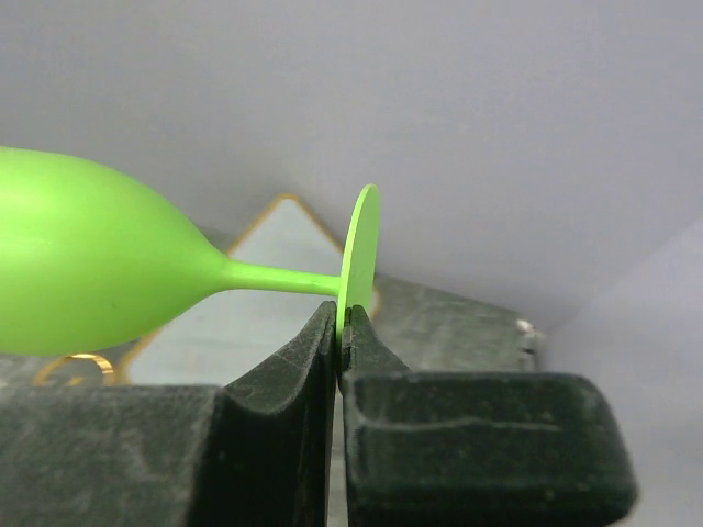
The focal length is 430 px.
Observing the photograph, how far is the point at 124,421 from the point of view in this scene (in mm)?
33

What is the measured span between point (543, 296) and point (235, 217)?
47.1 cm

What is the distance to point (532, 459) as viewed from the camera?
0.031 m

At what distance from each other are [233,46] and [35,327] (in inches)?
14.54

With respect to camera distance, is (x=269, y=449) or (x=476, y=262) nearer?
(x=269, y=449)

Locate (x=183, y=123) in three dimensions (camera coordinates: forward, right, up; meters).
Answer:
(0.515, -0.211, 0.164)

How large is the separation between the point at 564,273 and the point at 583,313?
0.074m

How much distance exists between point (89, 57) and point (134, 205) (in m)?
0.433

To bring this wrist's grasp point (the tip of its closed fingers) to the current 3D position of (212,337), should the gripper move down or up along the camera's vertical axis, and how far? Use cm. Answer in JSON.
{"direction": "down", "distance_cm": 6.5}

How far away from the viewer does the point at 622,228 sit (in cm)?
49.7

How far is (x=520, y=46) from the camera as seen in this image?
370 millimetres

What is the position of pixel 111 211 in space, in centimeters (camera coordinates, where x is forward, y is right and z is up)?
(14.6, -8.5, 1.7)

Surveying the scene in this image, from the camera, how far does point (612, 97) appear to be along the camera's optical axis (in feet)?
1.263

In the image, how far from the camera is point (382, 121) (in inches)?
18.19

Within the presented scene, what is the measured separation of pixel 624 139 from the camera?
41.5 centimetres

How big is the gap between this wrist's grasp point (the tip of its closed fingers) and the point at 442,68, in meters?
0.330

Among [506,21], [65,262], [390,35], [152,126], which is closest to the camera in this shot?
[65,262]

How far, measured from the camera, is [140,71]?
1.543ft

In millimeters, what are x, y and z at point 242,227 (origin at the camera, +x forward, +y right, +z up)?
(653, -178, 49)

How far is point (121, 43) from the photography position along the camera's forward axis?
1.464 ft

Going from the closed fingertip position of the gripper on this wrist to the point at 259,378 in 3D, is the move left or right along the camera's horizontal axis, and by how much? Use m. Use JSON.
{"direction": "left", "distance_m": 0.017}

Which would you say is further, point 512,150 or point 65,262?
point 512,150

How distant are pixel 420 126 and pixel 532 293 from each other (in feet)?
1.070

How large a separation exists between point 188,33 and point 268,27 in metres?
0.087

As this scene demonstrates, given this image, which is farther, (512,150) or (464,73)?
(512,150)

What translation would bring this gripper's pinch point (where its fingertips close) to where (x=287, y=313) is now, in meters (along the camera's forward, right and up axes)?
(0.375, -0.085, -0.048)

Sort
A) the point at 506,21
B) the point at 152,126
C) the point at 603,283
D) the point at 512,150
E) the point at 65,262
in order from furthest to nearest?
the point at 603,283
the point at 152,126
the point at 512,150
the point at 506,21
the point at 65,262
